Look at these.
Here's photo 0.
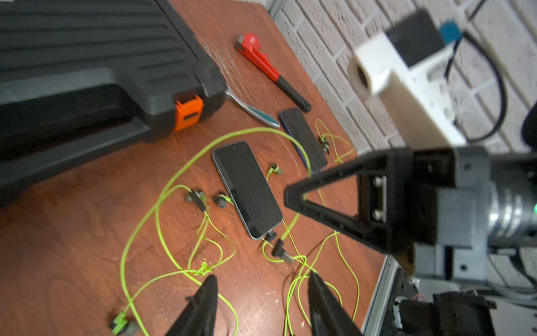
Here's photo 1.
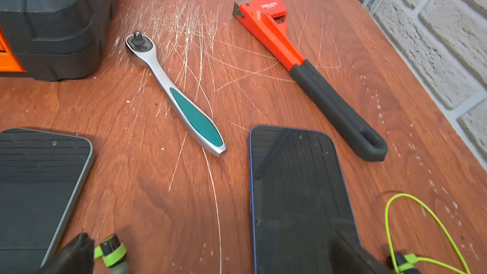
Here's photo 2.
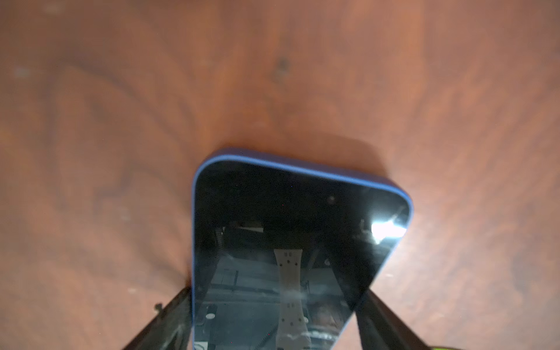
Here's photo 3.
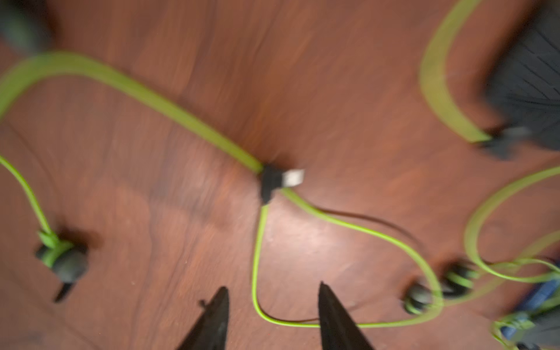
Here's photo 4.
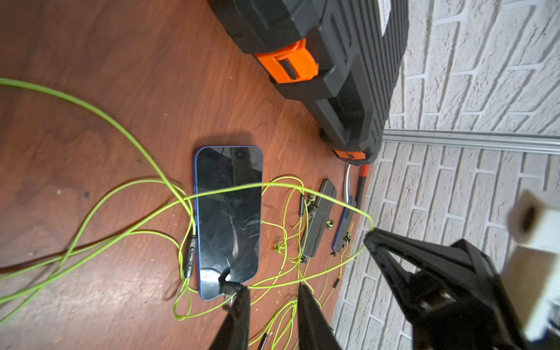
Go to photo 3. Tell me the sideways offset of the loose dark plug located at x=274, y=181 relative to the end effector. Left 1 mm.
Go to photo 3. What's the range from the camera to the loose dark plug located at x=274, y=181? Roughly 95 mm.
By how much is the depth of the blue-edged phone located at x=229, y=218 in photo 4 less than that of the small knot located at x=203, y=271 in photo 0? 38 mm.
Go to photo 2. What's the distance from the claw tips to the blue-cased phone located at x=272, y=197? Roughly 56 mm.
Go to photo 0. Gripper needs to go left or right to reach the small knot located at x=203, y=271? Left.
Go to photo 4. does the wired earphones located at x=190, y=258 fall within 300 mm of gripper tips Yes.
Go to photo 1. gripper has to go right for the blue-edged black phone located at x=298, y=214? Yes.
